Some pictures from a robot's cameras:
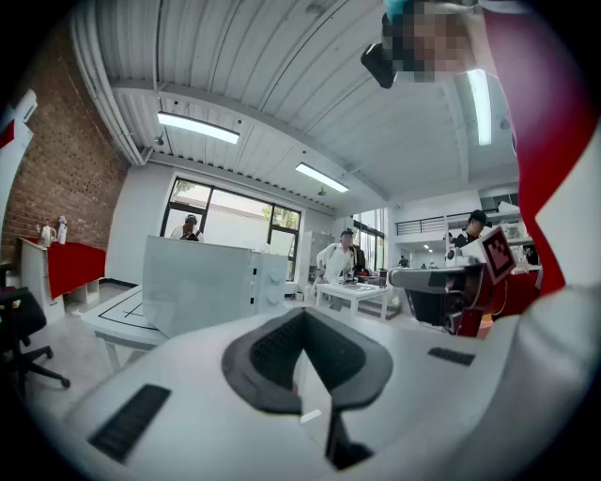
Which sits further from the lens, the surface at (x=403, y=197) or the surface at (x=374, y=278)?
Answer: the surface at (x=374, y=278)
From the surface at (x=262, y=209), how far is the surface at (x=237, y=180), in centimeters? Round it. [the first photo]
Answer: 103 cm
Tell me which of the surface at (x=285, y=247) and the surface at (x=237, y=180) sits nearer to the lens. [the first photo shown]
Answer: the surface at (x=237, y=180)
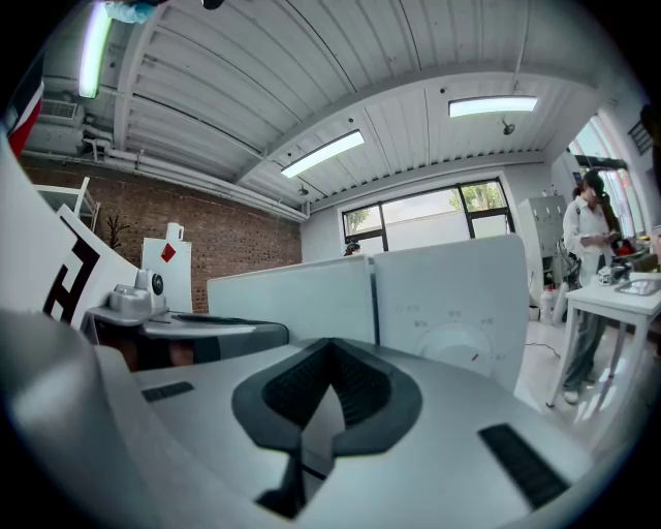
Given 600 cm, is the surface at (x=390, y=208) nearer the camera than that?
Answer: yes
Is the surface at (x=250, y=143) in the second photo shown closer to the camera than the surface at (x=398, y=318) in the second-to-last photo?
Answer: yes
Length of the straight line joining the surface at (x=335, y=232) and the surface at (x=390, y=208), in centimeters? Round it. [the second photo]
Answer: 135 cm
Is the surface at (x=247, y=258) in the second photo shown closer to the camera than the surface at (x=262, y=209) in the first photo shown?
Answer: yes
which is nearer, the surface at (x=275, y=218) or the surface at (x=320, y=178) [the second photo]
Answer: the surface at (x=320, y=178)
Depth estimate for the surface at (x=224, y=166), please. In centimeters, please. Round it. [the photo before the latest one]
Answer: 283 cm
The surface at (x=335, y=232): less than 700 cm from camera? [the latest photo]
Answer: yes
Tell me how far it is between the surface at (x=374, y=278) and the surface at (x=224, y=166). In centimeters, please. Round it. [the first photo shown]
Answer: 517 cm
